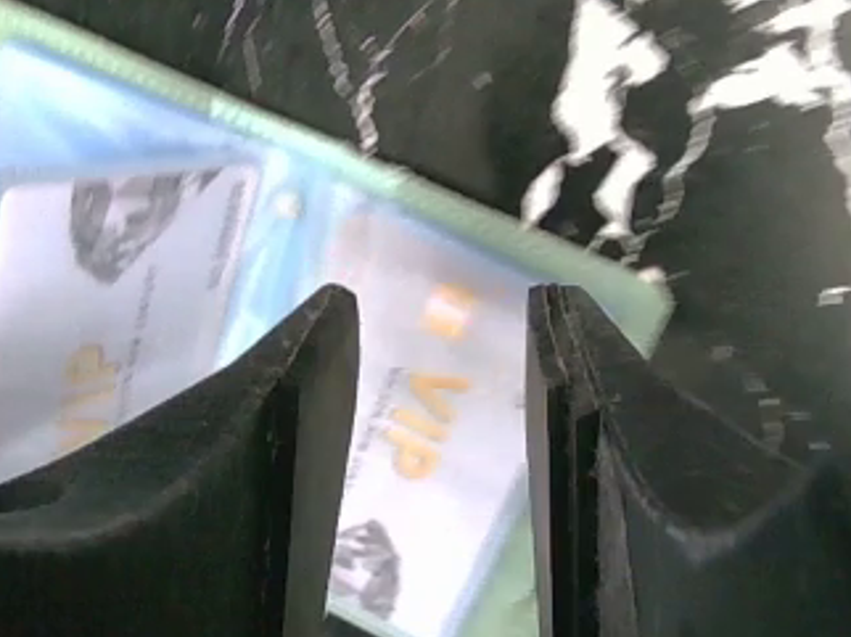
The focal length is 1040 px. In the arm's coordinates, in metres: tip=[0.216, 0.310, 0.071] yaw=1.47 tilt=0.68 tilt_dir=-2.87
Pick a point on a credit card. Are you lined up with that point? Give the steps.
Credit card: at (432, 495)
Where the gripper would land, going straight down: (532, 198)
Offset right in the image ≈ -0.019 m
Offset up in the image ≈ -0.064 m
Image right, in the arm's axes = (cos(yaw), sin(yaw)) = (cos(1.47), sin(1.47)) = (0.101, 0.995)
Image up, in the arm's axes = (-sin(yaw), cos(yaw)) = (-0.995, 0.101)
Move = offset right * image right + offset up * image up = -0.019 * (0.101, 0.995) + (-0.064) * (-0.995, 0.101) = (0.062, -0.025) m
Goal = tip + move = (0.216, 0.310) + (0.062, -0.025) = (0.278, 0.285) m
Distance to move = sqrt(0.062^2 + (-0.025)^2) = 0.067 m
Lined up (within 0.02 m)? 0.067 >= 0.02, so no
